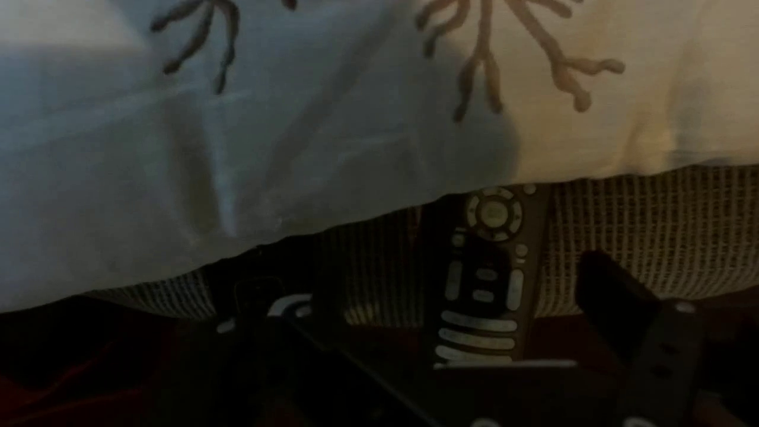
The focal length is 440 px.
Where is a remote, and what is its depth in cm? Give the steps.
Location: (483, 226)
Edge pixels: (425, 277), (537, 275)
Size in the image = √((537 − 425)² + (277 − 275)²) = 112 px
Actual size ≈ 5.1 cm
Depth = focal length × actual size / size in the image = 440 × 5.1 / 112 = 20.0 cm
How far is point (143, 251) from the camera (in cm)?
14.4
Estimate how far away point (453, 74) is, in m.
0.12
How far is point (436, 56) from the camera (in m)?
0.12
